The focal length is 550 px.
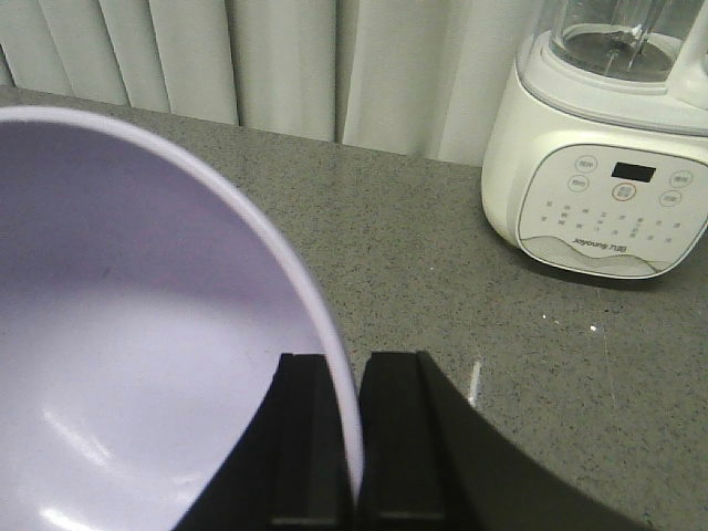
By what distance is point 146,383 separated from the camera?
0.497 ft

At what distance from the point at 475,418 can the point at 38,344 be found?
121mm

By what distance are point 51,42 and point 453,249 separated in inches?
22.71

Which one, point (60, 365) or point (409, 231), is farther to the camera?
point (409, 231)

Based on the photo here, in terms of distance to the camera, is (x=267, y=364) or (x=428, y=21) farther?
(x=428, y=21)

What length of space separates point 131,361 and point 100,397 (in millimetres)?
13

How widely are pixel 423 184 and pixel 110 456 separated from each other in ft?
1.746

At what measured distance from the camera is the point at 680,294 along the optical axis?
0.527 m

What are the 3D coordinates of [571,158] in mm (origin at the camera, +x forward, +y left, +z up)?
(448, -177, 73)

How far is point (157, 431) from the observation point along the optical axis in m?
0.152

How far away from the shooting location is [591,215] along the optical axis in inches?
18.66

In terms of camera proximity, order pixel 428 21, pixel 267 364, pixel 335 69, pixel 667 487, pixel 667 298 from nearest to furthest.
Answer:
1. pixel 267 364
2. pixel 667 487
3. pixel 667 298
4. pixel 428 21
5. pixel 335 69

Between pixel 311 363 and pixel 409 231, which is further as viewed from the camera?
pixel 409 231

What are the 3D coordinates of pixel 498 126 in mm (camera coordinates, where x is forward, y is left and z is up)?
(548, -144, 122)

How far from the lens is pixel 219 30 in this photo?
0.649 meters

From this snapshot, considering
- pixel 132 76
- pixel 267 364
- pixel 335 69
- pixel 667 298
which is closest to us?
pixel 267 364

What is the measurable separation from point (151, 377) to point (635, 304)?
0.482 meters

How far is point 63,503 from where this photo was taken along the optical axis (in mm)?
145

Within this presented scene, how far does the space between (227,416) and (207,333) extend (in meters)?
0.023

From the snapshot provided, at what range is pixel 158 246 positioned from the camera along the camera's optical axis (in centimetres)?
13.7

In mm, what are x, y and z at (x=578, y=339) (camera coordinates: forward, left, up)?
(479, -195, -78)

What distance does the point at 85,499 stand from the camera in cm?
14.7

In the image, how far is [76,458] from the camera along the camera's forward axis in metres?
0.150
